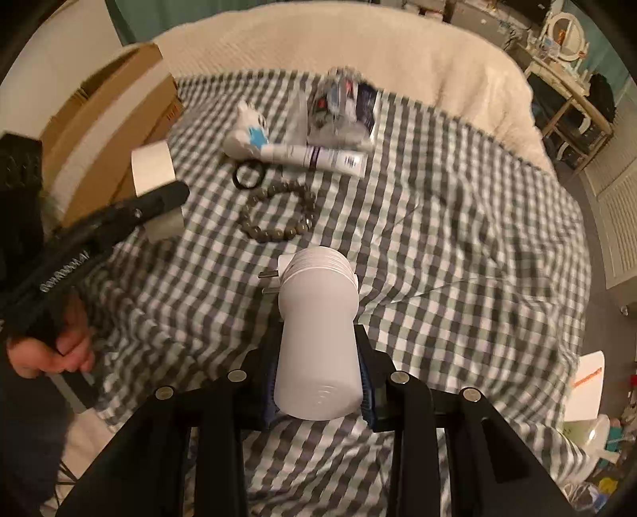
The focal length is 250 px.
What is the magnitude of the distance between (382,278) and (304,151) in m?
0.149

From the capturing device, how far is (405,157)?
0.254 metres

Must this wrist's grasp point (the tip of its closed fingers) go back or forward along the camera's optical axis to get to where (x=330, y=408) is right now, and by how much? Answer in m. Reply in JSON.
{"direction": "back", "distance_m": 0.058}

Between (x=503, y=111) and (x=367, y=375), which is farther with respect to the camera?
(x=503, y=111)

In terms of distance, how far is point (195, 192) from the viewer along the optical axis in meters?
0.234

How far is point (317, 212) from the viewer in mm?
231

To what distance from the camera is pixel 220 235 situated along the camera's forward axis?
0.222 m

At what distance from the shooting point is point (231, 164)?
9.87 inches

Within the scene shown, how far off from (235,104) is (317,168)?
0.180m

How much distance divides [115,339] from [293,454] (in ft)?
0.689

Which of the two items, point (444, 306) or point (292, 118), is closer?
point (444, 306)

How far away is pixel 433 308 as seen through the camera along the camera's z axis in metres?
0.194

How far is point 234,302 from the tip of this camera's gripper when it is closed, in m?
0.098

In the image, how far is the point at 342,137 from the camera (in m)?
0.229

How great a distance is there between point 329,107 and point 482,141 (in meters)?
0.205

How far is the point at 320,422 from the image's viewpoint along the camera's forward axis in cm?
15.4

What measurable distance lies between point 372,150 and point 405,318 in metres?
0.180

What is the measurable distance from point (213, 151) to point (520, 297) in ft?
1.230

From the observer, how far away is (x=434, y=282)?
0.706ft

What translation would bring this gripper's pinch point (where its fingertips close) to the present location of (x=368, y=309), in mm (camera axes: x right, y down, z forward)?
(39, -1, 69)

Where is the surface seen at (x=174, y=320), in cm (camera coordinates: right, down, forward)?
(-13.3, 5.0, 19.4)

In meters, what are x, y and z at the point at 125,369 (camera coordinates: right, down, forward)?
(-0.190, 0.101, 0.168)

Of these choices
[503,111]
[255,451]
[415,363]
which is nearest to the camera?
[255,451]

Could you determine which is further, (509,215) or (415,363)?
(509,215)

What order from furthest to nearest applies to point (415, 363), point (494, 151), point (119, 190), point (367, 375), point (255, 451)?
point (494, 151) > point (119, 190) > point (415, 363) > point (255, 451) > point (367, 375)

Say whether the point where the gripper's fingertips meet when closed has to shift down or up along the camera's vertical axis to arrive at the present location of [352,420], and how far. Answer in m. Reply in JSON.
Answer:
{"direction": "down", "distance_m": 0.077}

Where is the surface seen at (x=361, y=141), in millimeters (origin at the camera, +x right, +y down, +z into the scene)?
(44, -131, 233)
